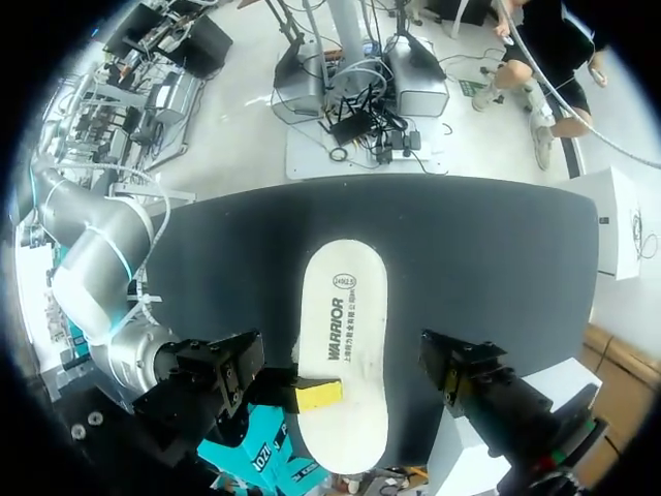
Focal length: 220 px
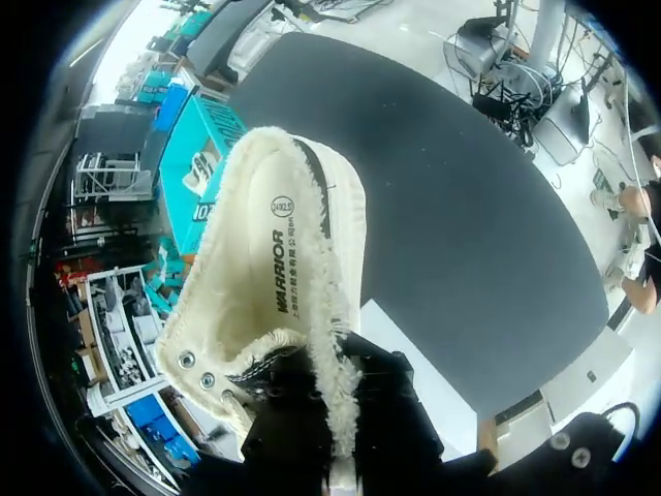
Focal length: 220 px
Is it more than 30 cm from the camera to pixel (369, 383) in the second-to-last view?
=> no
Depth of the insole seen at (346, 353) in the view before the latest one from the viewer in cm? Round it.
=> 16 cm.
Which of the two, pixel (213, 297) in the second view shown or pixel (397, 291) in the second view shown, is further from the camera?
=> It's pixel (397, 291) in the second view shown.
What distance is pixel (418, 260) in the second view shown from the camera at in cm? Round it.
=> About 35 cm from the camera.
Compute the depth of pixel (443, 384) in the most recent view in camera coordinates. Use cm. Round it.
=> Somewhere near 34 cm.
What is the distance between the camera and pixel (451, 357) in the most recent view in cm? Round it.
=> 33 cm or so.
